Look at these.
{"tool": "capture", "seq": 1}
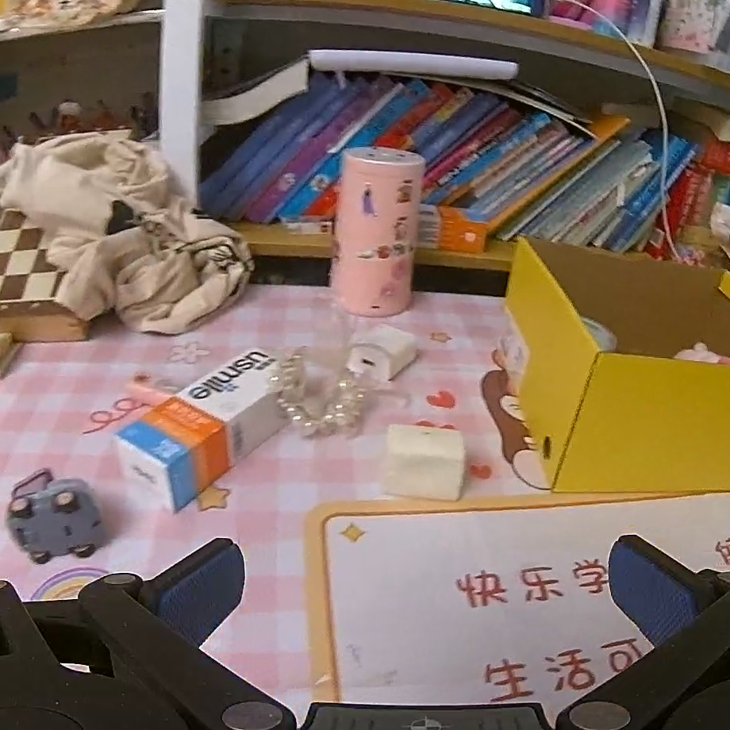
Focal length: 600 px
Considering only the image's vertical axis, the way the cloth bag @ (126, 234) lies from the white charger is up.
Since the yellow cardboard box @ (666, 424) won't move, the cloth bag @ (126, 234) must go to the right in the image to meet it.
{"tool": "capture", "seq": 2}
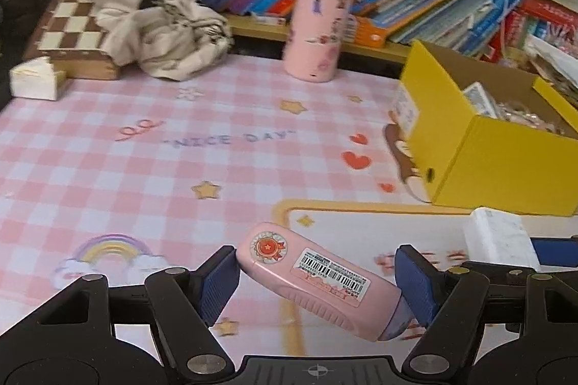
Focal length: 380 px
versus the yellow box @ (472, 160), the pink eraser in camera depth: closer
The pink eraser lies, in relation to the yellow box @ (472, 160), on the left side of it in the image.
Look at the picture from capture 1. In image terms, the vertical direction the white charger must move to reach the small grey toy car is down.
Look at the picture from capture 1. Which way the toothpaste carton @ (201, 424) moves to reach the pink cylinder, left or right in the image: right.
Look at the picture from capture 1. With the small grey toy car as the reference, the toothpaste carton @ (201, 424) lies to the right in the picture.
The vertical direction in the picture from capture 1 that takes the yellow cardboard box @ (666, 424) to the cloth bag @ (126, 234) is up.
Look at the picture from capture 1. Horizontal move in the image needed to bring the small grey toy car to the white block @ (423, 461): right.
